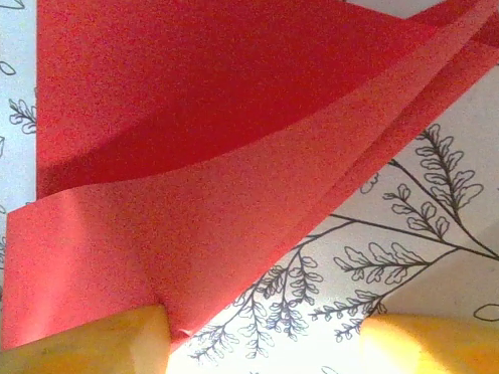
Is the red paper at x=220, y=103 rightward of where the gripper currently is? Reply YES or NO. NO
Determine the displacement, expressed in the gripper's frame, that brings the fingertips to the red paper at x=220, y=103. 11 mm left, 52 mm up and 5 mm forward
